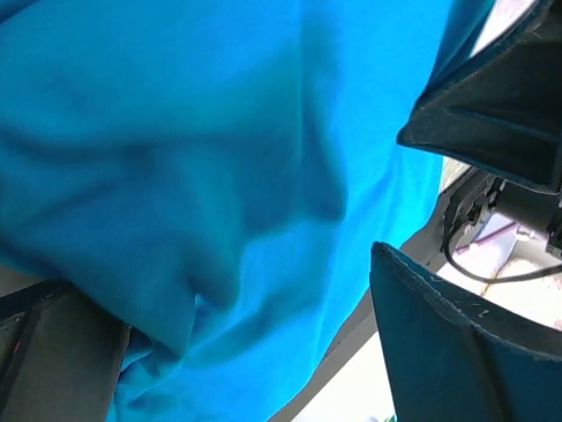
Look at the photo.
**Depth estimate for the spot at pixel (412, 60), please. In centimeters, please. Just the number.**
19.1

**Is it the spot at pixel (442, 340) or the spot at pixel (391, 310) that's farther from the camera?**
spot at pixel (391, 310)

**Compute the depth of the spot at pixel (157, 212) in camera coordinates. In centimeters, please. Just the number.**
12.3

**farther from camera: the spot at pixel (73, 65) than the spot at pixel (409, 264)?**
No.

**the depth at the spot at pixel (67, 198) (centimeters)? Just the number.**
10.8

